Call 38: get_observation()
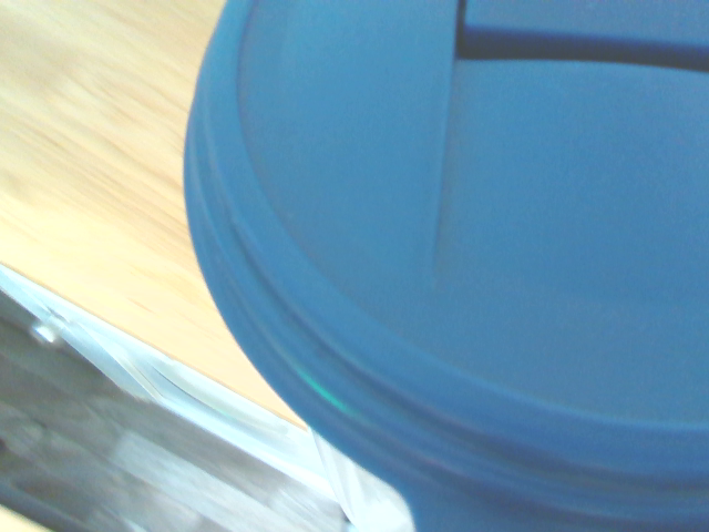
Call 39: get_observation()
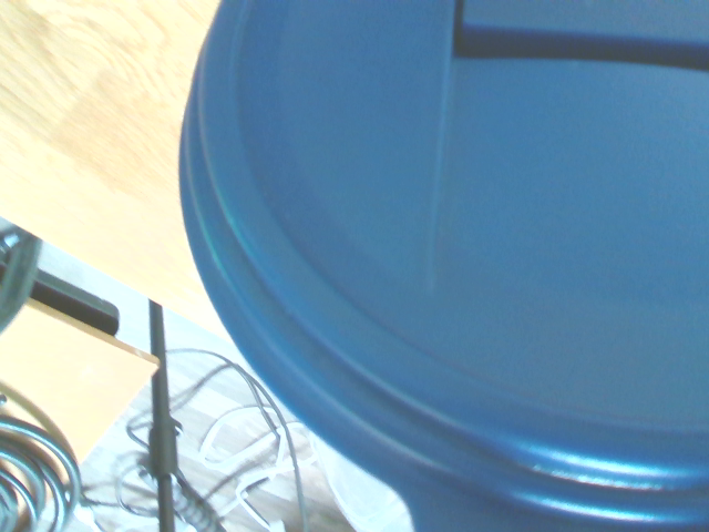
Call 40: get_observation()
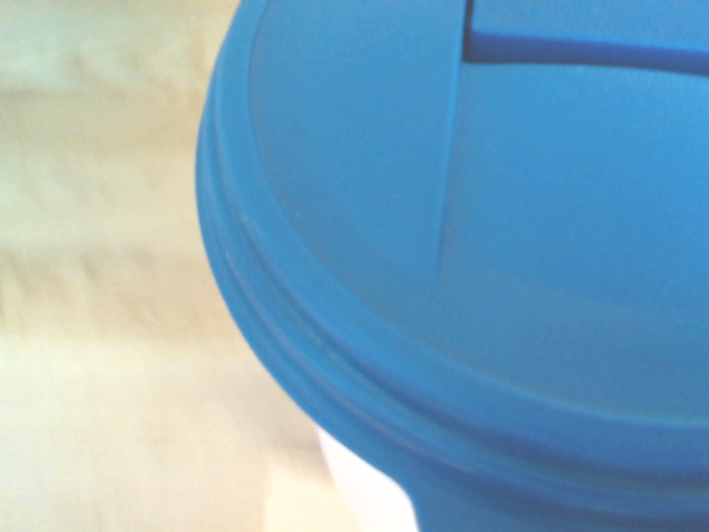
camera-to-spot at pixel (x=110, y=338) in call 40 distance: 35 centimeters.
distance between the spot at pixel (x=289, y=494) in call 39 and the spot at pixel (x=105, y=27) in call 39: 167 centimeters.
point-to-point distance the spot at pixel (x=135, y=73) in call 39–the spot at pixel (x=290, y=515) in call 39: 173 centimeters.
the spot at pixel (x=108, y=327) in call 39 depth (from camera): 59 centimeters.
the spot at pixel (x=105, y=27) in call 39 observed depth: 33 centimeters.
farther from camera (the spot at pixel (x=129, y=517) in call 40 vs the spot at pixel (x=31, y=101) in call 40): The spot at pixel (x=31, y=101) in call 40.
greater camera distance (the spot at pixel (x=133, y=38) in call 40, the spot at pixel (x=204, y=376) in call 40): The spot at pixel (x=133, y=38) in call 40.
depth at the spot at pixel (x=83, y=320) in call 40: 35 centimeters.
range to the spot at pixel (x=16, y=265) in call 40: 36 centimeters.
